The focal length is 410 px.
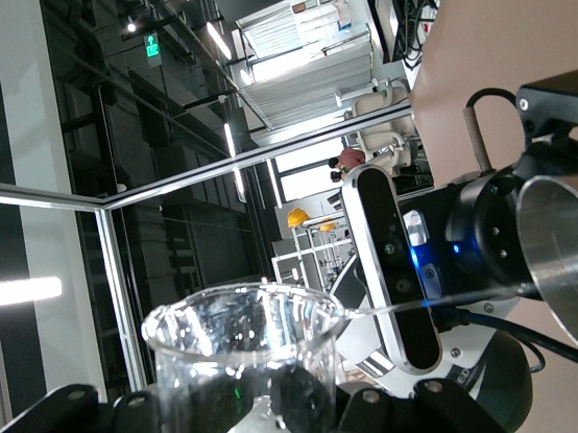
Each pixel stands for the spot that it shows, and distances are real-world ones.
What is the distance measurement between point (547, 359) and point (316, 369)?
0.814m

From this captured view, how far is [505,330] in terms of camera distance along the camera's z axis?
0.701 ft

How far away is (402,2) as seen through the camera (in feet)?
3.071

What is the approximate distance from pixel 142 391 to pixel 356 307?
0.195 meters

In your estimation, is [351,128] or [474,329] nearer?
[474,329]

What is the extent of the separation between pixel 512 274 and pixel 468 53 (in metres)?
0.610

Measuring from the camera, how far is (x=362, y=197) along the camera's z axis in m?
0.232

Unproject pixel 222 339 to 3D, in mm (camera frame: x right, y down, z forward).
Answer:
(-21, 39, 130)

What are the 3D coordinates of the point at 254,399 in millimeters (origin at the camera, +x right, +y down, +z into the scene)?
(-8, 42, 94)

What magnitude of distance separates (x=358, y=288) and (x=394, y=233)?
69 millimetres

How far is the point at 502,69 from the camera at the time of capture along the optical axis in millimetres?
582

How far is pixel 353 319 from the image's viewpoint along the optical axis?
304 mm

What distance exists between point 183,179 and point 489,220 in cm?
129.5

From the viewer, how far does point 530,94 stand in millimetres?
171

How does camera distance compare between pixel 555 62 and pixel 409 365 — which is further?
pixel 555 62

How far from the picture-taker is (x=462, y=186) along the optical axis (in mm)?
257

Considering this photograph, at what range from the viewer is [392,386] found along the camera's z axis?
0.961ft

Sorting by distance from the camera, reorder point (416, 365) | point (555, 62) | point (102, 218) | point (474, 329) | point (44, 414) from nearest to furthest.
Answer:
point (44, 414) → point (416, 365) → point (474, 329) → point (555, 62) → point (102, 218)

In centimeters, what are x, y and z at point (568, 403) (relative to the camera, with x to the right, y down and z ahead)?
(48.1, 32.2, 69.3)

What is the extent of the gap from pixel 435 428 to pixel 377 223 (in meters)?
0.144

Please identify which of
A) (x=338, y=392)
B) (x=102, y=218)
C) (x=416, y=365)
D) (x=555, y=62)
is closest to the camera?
(x=338, y=392)

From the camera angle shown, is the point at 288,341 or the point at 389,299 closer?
the point at 288,341

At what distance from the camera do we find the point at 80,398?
98 mm
